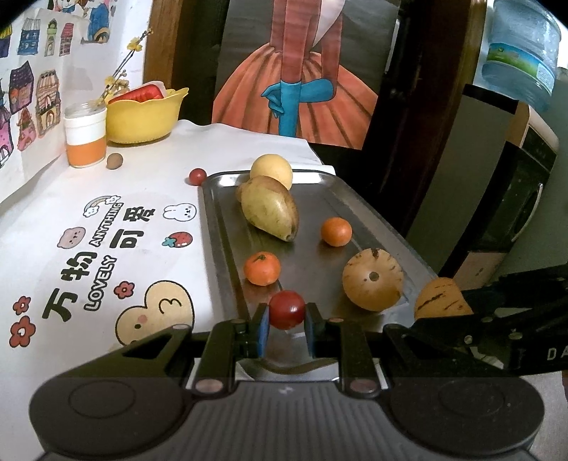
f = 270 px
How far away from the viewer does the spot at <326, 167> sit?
Estimated at 44.8 cm.
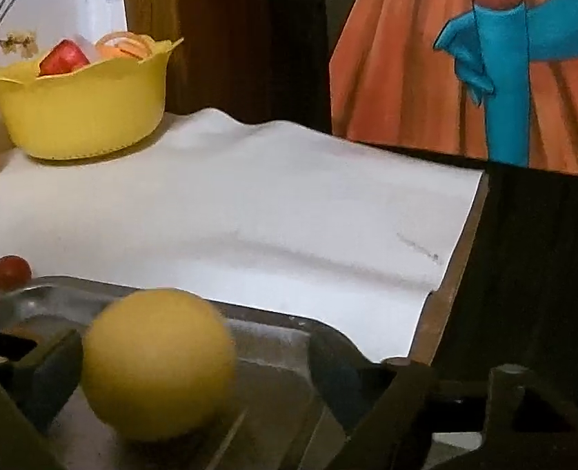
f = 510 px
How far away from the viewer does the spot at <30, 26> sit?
Estimated at 52.1 cm.
